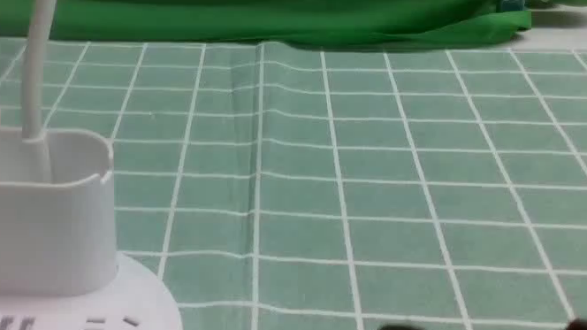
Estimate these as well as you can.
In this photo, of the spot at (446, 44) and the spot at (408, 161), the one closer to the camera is the spot at (408, 161).
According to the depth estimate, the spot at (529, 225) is 0.440 m from the camera.
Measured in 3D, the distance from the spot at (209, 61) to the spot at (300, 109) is 0.095 m.
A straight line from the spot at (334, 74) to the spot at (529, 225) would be 0.191 m long.
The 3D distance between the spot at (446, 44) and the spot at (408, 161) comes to 0.158 m.
